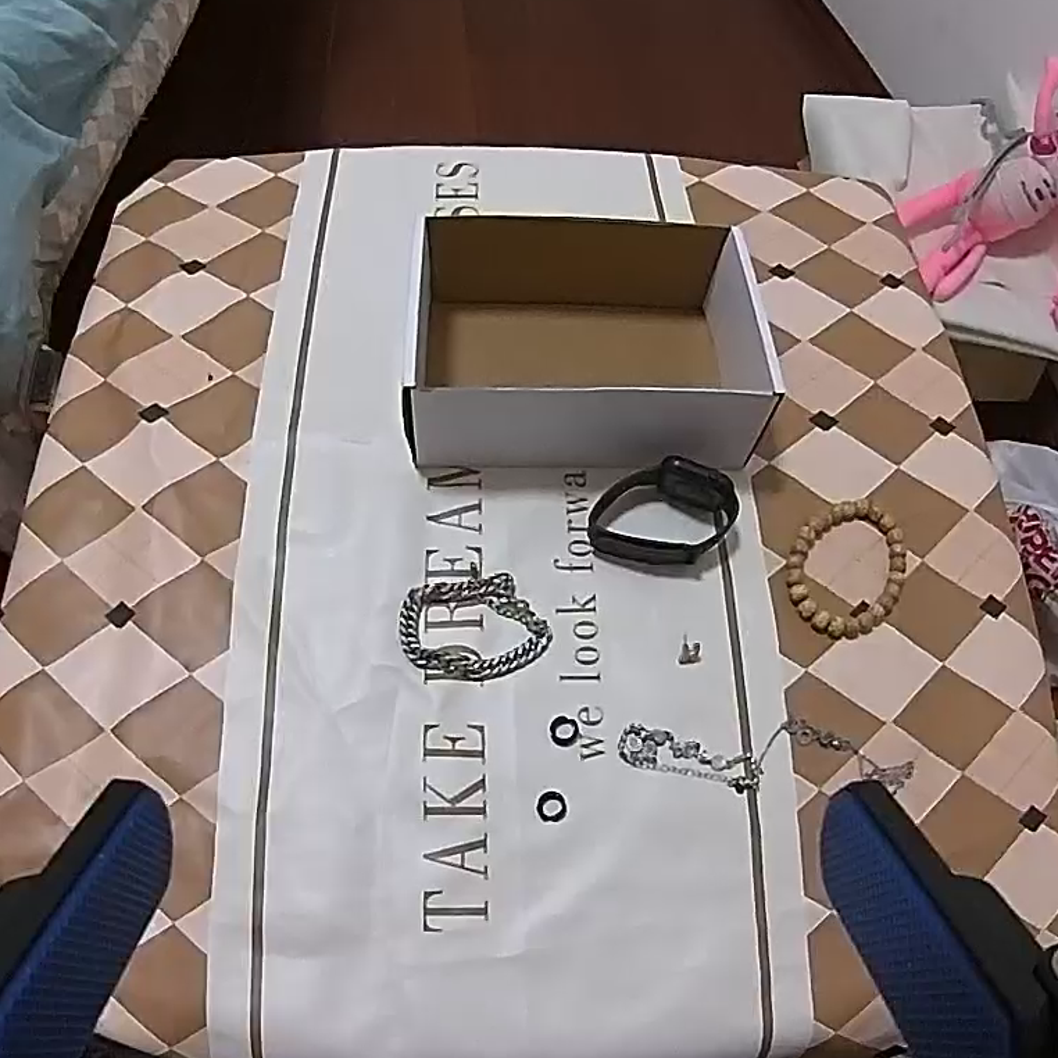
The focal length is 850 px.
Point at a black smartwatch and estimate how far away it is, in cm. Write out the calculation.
Location: (681, 482)
Edge pixels: (592, 510), (737, 510)
Size in the image = 737 - 592 = 145 px
Physical size: about 7.7 cm
Distance = focal length * physical size / size in the image = 850 * 7.7 / 145 = 45.1 cm
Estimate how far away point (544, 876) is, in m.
0.357
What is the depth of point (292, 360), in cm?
47.8
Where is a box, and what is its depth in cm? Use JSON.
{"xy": [565, 338], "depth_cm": 48.8}
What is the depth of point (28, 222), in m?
0.477
